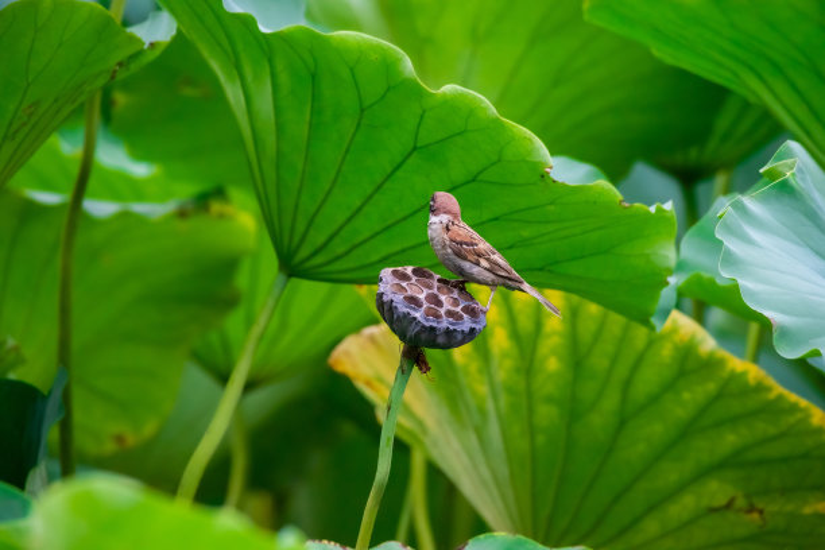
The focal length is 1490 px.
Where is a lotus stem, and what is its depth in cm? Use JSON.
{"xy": [229, 396], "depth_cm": 129.3}
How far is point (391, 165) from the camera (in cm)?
128.9
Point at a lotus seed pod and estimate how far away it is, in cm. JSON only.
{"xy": [428, 309], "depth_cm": 104.1}
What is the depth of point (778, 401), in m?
1.410
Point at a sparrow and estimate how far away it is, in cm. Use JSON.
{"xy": [472, 252], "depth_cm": 112.6}
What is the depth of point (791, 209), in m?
1.312
